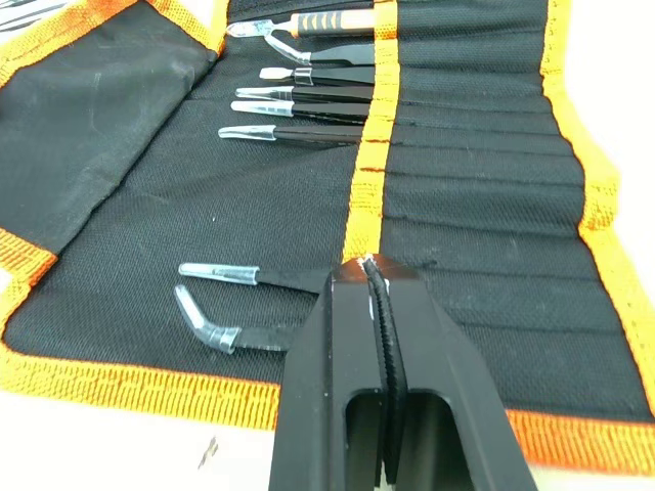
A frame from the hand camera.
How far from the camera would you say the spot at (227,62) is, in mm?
Maybe 199 mm.
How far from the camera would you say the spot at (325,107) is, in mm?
Maybe 163 mm.
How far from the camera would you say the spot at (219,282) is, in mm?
Maybe 115 mm.
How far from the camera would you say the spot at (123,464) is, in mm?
Maybe 85 mm.
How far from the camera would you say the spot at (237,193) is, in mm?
Maybe 131 mm.
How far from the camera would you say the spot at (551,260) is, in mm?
Maybe 112 mm.
